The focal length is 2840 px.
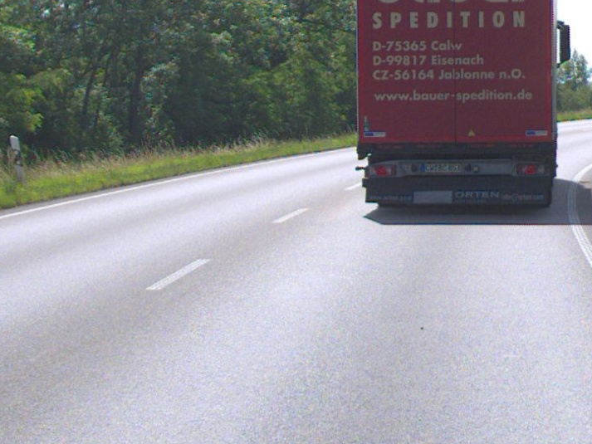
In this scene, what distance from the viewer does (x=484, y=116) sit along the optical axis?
1410 inches

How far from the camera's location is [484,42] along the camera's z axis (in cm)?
3577

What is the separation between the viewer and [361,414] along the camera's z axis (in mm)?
13801

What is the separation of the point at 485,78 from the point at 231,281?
12702mm

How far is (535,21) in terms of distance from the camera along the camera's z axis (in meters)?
35.6

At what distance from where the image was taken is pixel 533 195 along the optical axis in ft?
118

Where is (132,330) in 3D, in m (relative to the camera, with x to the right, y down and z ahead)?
(-1.08, 0.71, 18.99)

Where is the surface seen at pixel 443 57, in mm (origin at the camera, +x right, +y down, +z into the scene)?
(1867, -2064, 35840)

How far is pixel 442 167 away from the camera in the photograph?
35.8 metres

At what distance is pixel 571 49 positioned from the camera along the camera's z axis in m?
35.8

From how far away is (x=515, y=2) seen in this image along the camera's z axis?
1405 inches

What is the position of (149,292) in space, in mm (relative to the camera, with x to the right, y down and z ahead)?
(-1149, 548, 22483)

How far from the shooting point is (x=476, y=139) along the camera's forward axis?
3595cm
